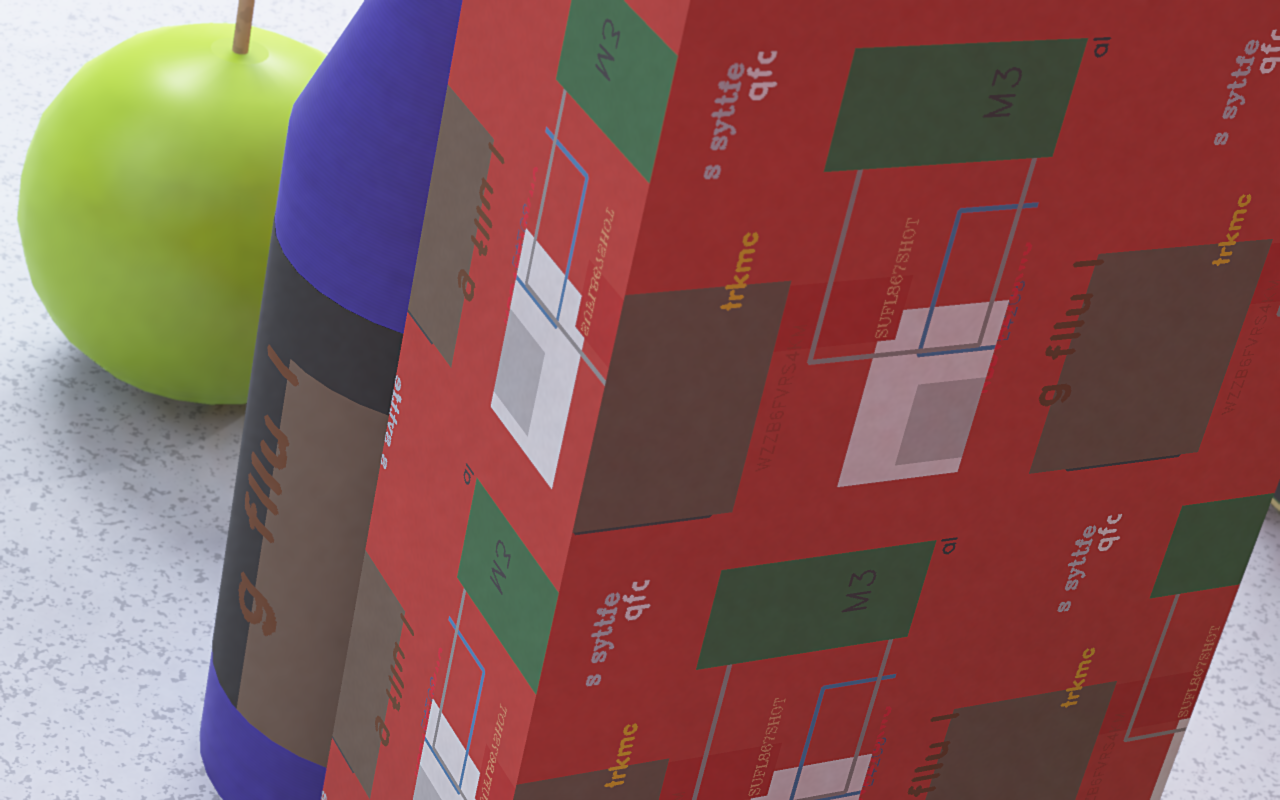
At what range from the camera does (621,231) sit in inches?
10.71

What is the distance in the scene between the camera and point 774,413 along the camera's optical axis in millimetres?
290

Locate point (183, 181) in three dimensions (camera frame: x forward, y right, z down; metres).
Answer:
(0.416, -0.065, -0.031)

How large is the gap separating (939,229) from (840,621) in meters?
0.049

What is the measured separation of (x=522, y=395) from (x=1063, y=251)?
0.056 meters

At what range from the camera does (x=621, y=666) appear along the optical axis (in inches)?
11.84

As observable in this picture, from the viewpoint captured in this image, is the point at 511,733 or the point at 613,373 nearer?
the point at 613,373

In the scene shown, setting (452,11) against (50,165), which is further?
(50,165)

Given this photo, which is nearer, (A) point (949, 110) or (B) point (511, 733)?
(A) point (949, 110)

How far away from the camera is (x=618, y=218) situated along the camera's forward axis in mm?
272

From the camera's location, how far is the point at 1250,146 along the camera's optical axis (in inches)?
11.80

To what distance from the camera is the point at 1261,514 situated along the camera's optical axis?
335mm

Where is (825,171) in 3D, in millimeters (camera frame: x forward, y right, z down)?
(275, 17, -21)

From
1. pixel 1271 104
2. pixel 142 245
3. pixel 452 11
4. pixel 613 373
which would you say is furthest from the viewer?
pixel 142 245

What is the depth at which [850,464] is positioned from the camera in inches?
11.79

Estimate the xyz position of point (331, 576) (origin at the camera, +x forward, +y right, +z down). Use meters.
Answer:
(0.347, -0.037, 0.021)

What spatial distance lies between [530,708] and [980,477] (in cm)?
5.4

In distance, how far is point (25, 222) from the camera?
433 mm

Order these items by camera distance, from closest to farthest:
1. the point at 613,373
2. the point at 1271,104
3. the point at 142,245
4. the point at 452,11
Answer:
the point at 613,373, the point at 1271,104, the point at 452,11, the point at 142,245

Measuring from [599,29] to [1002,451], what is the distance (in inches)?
2.70

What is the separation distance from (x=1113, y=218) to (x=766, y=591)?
52mm

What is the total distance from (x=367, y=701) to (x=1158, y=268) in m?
0.103

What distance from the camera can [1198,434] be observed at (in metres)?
0.322
